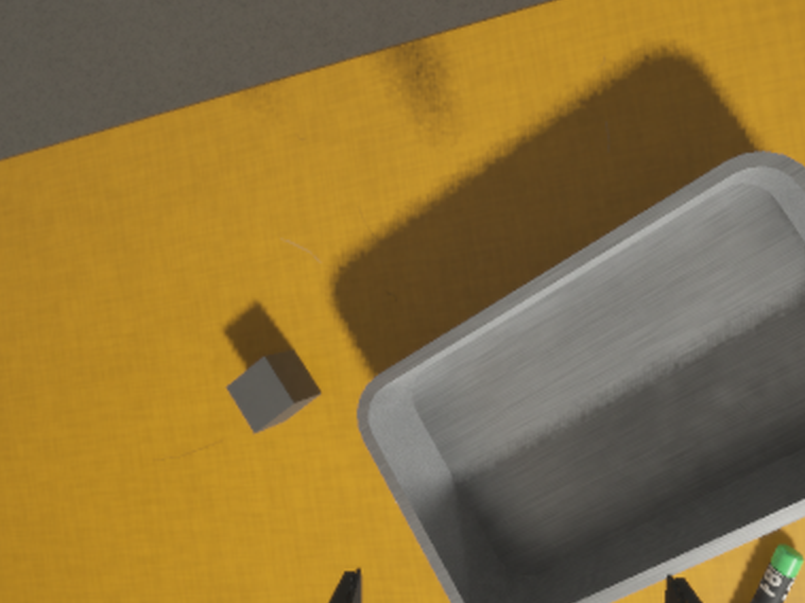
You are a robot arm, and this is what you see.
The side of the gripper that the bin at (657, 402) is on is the right.
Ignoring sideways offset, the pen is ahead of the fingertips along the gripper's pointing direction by 110 mm.
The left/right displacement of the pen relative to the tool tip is 115 mm right.
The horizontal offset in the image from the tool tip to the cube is 108 mm left.
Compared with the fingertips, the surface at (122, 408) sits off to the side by 216 mm left.
